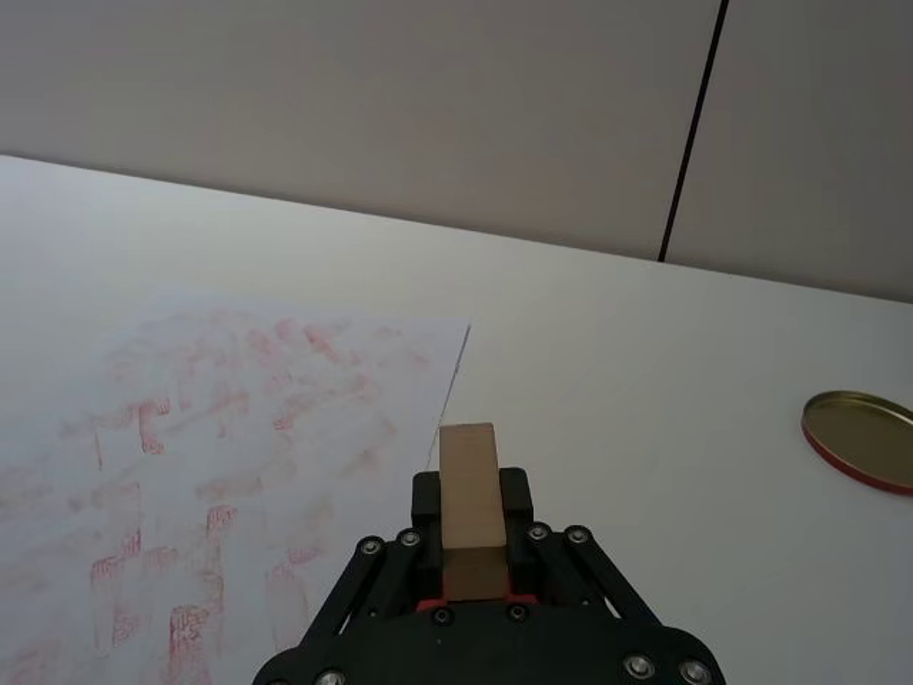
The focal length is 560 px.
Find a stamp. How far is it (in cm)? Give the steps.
Location: (468, 501)
Edges: (440, 512), (504, 510)
Size in pixels = √((504 - 440)² + (512 - 510)²) = 64 px
Real size ≈ 1.8 cm
Distance from the camera = focal length · real size / size in pixels = 560 · 1.8 / 64 = 15.8 cm
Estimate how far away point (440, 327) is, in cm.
35.7
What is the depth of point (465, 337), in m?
0.349
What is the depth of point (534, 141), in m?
0.415
